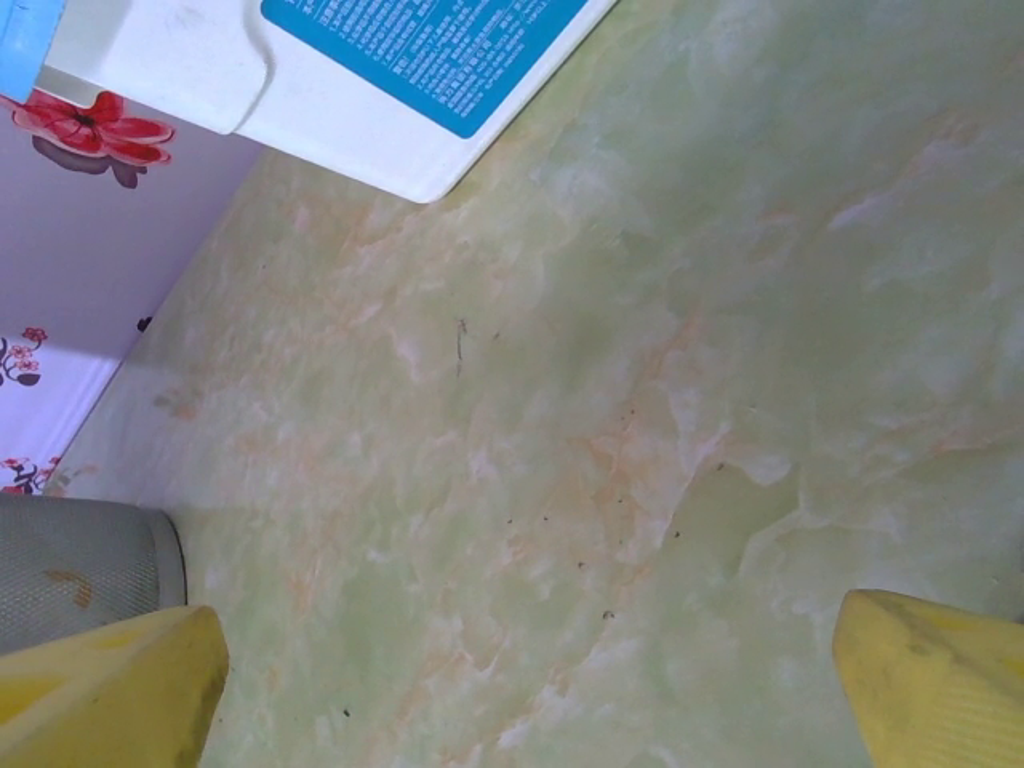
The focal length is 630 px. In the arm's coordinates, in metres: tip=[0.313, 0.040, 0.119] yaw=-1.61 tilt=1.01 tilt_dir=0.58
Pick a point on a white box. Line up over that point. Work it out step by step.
White box: pixel (178, 64)
Spot straight below the gripper: (800, 609)
Gap right in the picture ≈ -0.125 m
Gap up in the picture ≈ 0.177 m
Picture right, in the arm's axes = (cos(yaw), sin(yaw)) = (cos(-1.61), sin(-1.61)) = (-0.039, -0.999)
Picture up, in the arm's axes = (-sin(yaw), cos(yaw)) = (0.999, -0.039)
Move = gap right * picture right + gap up * picture up = -0.125 * (-0.039, -0.999) + 0.177 * (0.999, -0.039) = (0.182, 0.118) m
Goal = tip + move = (0.313, 0.040) + (0.182, 0.118) = (0.495, 0.158) m
Distance to move = sqrt(0.182^2 + 0.118^2) = 0.217 m
Lined up to begin with (within 0.02 m)? 0.217 >= 0.02, so no
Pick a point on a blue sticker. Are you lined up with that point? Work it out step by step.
Blue sticker: pixel (432, 40)
Spot straight below the gripper: (800, 609)
Gap right in the picture ≈ -0.077 m
Gap up in the picture ≈ 0.205 m
Picture right, in the arm's axes = (cos(yaw), sin(yaw)) = (cos(-1.61), sin(-1.61)) = (-0.039, -0.999)
Picture up, in the arm's axes = (-sin(yaw), cos(yaw)) = (0.999, -0.039)
Move = gap right * picture right + gap up * picture up = -0.077 * (-0.039, -0.999) + 0.205 * (0.999, -0.039) = (0.208, 0.069) m
Goal = tip + move = (0.313, 0.040) + (0.208, 0.069) = (0.521, 0.109) m
Distance to move = sqrt(0.208^2 + 0.069^2) = 0.219 m
Lined up (within 0.02 m)? 0.219 >= 0.02, so no
